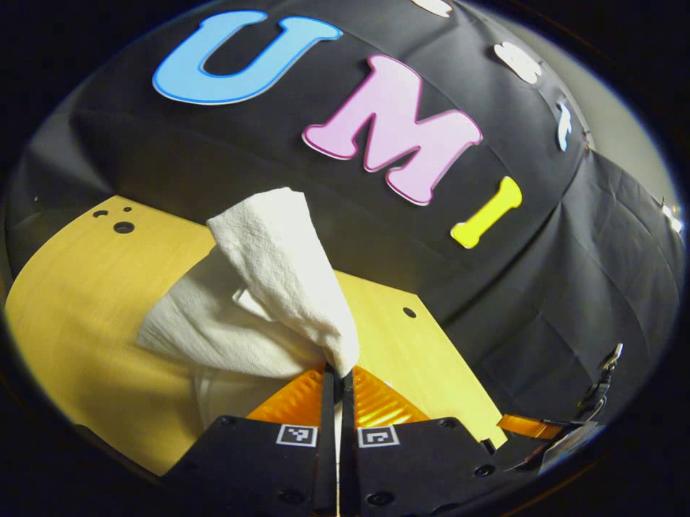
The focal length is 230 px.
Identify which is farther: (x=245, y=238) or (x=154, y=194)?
(x=154, y=194)

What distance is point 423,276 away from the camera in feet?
2.70

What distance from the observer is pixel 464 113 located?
41.9cm

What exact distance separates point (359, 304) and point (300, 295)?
597mm

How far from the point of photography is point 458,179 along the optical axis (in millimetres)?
553

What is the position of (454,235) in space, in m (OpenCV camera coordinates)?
(0.361, -0.088, 0.693)

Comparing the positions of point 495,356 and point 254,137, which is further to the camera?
point 495,356

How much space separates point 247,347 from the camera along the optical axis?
4.81 inches

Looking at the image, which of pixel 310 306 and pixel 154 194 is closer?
pixel 310 306

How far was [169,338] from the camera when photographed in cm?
12.0

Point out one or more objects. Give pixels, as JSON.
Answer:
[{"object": "desk", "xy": [82, 301]}]

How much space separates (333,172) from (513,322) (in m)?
1.05

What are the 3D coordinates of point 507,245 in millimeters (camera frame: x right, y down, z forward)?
(651, -63, 752)

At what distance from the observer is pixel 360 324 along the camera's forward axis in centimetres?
58.7

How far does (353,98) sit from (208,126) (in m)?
0.33

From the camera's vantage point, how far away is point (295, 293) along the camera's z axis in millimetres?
110

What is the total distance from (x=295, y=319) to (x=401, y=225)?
1.914 feet

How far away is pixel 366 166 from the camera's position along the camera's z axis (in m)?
0.51
